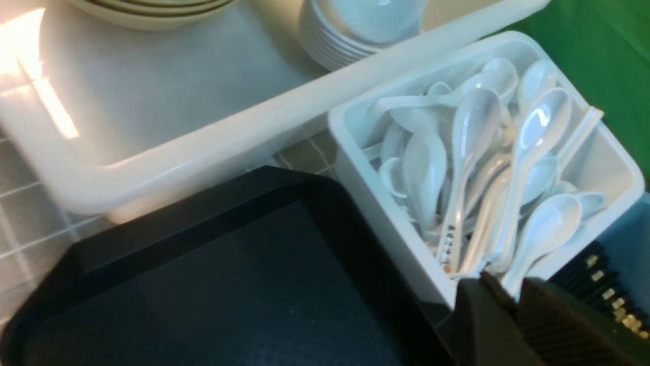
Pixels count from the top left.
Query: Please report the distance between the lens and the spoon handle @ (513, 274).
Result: 37.7 centimeters
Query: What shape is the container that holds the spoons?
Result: Rectangular with rounded corners
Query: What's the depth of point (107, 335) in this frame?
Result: 34.2 centimeters
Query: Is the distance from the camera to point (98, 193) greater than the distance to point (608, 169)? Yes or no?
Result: no
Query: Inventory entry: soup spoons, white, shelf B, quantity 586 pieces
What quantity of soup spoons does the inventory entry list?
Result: The entry lists 586 pieces of soup spoons.
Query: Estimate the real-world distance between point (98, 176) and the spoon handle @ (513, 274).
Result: 31.2 centimeters
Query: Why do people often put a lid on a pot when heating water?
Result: A lid keeps the heat in, so the water boils faster.
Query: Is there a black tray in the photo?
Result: Yes, there is.
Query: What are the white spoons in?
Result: A small white bin
